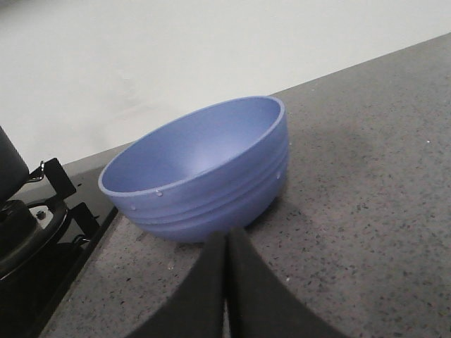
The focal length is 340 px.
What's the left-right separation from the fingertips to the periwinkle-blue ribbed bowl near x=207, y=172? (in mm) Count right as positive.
-11

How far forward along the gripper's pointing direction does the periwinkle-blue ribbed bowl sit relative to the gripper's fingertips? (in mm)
82

